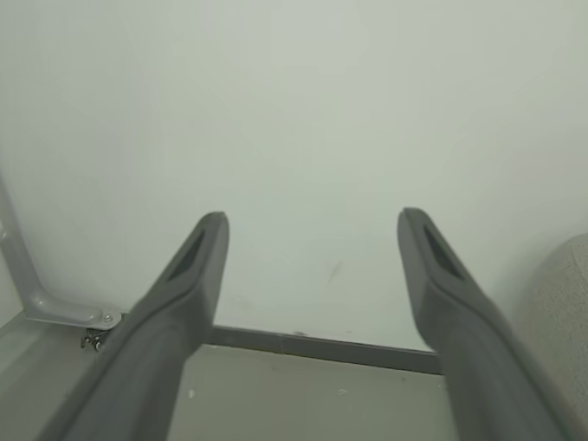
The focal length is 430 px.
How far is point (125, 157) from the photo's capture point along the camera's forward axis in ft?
2.17

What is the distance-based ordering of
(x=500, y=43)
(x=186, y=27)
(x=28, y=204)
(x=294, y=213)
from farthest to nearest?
(x=28, y=204), (x=294, y=213), (x=186, y=27), (x=500, y=43)

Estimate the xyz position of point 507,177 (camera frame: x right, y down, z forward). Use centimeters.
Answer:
(26.4, -5.4, 52.5)

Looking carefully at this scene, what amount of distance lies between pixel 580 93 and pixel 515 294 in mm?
284

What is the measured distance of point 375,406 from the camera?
2.245 feet

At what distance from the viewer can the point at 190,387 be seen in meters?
0.73

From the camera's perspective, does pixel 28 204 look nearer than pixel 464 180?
No

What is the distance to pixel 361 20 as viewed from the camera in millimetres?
480

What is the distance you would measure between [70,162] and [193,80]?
0.910ft

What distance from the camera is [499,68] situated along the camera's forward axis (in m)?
0.47

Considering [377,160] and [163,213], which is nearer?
[377,160]

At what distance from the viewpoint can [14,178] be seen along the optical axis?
739 millimetres

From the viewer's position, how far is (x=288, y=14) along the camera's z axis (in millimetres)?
498

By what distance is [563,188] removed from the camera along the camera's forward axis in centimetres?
51.4

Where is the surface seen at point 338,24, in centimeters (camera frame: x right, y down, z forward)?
(5.2, -22.8, 48.9)

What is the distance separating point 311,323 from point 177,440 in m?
0.27

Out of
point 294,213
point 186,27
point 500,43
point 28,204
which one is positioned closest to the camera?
point 500,43

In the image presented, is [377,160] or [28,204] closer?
[377,160]

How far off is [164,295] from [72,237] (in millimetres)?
788

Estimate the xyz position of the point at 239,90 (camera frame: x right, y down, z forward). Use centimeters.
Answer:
(-7.1, -17.3, 56.1)

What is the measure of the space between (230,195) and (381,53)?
0.29 metres

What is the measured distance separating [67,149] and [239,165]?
0.30 meters

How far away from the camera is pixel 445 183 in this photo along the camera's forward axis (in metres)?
0.55
